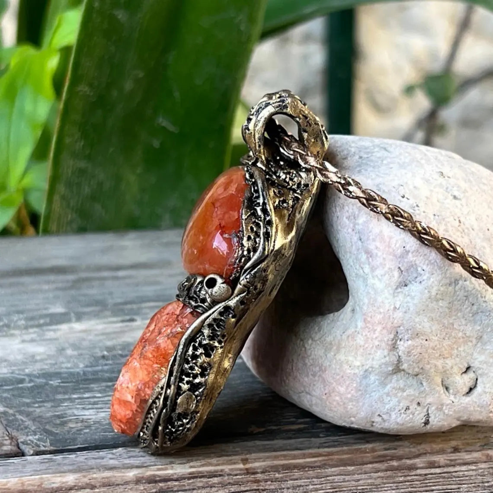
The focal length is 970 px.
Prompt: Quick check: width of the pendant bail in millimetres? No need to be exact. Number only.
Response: 14

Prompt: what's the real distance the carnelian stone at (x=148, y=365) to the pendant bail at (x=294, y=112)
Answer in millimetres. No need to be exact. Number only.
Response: 47

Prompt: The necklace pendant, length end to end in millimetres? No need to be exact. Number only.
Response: 60

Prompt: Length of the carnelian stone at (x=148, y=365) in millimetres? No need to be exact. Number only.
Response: 23

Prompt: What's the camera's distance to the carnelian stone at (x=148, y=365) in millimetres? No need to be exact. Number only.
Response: 153

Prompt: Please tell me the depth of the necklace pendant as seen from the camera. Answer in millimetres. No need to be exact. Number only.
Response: 151

